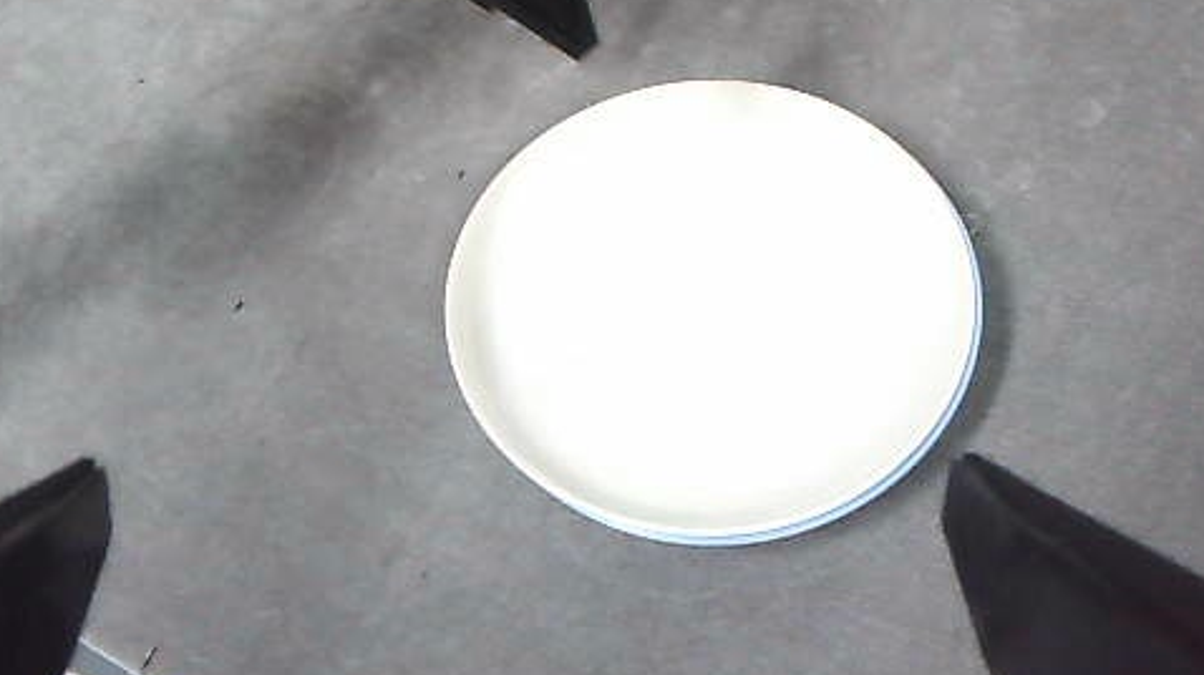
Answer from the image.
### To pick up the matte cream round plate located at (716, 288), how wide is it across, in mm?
About 208 mm.

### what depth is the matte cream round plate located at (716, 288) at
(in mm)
Approximately 466 mm.

